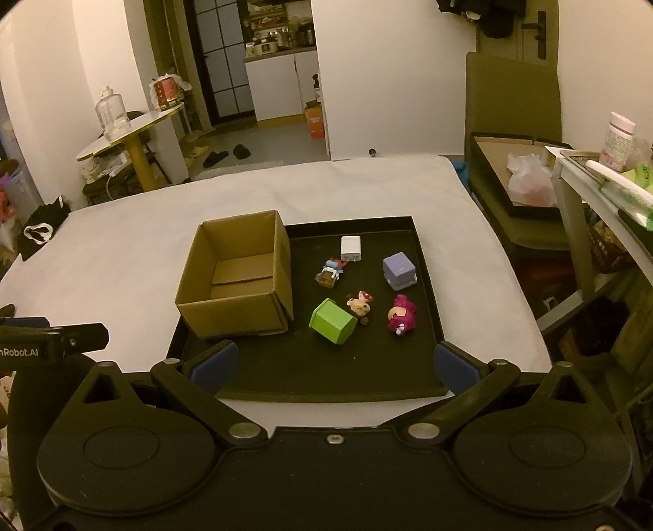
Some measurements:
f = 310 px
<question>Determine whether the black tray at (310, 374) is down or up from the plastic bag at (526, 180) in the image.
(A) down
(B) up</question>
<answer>A</answer>
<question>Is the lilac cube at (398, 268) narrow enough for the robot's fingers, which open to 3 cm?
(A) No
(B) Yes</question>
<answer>A</answer>
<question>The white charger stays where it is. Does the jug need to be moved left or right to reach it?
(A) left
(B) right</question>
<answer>B</answer>
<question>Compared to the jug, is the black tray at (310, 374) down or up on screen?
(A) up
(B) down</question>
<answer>B</answer>
